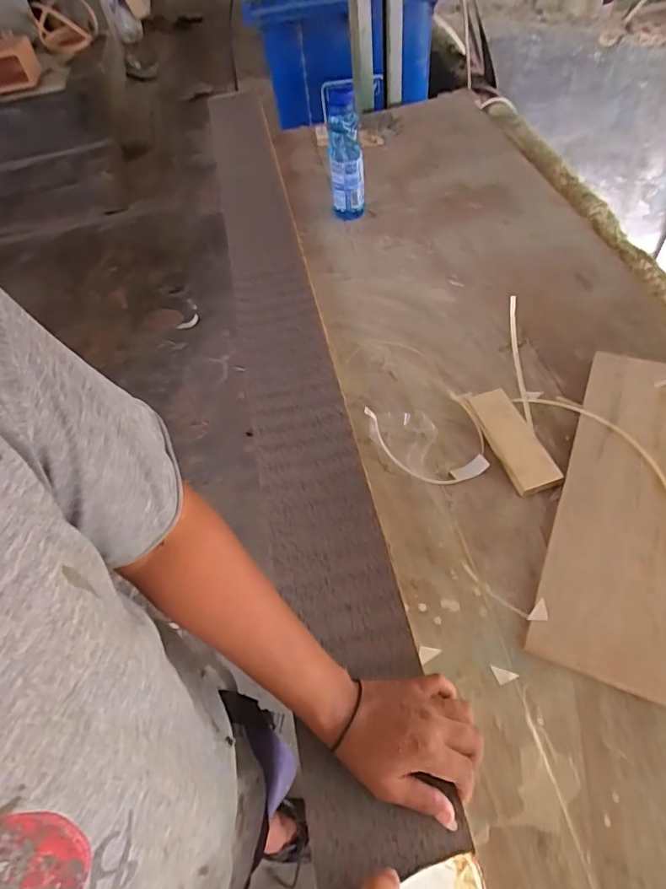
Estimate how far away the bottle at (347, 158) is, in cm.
90.2
